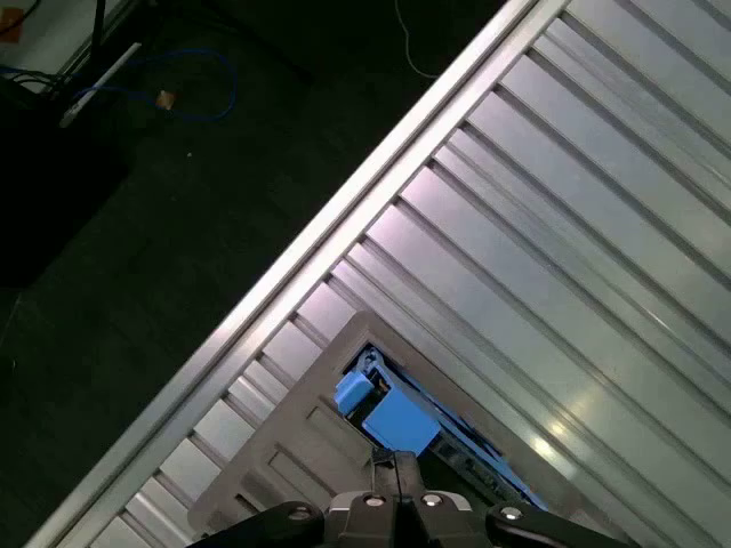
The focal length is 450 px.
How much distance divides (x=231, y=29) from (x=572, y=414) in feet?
4.13

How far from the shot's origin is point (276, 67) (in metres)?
1.19

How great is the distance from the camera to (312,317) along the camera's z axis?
1.135 feet

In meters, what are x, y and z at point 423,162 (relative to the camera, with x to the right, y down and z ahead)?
(0.044, -0.091, 0.351)

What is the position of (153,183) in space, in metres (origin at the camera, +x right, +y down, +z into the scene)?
(-0.552, -0.251, 1.169)

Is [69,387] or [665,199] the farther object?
[69,387]

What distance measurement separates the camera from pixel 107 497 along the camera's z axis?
34.2 cm

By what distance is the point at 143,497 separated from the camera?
1.120ft

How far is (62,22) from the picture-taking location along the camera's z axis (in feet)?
3.48

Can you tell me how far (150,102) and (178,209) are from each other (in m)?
0.30

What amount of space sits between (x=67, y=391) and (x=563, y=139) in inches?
50.37

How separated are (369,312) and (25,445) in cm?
125.6

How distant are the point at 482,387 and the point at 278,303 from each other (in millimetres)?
168

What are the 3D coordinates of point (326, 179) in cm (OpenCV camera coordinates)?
(-10.2, -25.6, 116.1)

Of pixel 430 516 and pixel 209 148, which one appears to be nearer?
pixel 430 516

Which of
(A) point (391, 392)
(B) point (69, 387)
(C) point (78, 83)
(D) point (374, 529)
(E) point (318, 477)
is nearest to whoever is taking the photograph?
(D) point (374, 529)

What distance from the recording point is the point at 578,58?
0.35 meters

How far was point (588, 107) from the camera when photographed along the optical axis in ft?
1.14

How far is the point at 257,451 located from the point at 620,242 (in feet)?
1.04

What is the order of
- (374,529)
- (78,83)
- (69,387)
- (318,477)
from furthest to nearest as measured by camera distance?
(69,387) > (78,83) > (318,477) > (374,529)

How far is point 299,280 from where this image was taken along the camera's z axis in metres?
0.35

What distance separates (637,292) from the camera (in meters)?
0.34

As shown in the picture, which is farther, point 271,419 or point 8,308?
point 8,308
